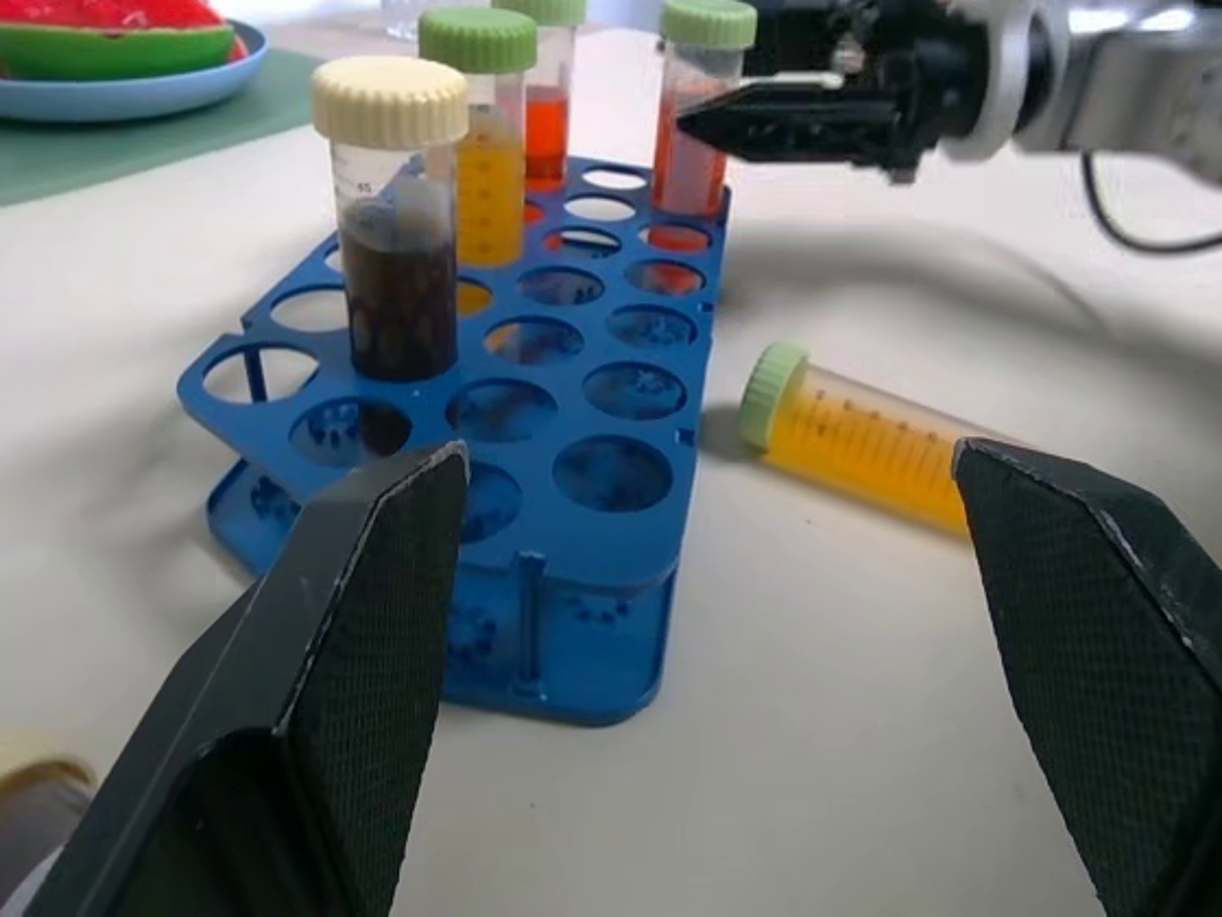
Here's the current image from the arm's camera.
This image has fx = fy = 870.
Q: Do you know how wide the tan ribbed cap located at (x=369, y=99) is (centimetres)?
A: 3.3
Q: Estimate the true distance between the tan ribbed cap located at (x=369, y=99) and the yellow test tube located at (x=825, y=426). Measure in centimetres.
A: 16.1
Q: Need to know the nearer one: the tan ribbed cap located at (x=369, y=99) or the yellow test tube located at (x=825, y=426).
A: tan ribbed cap
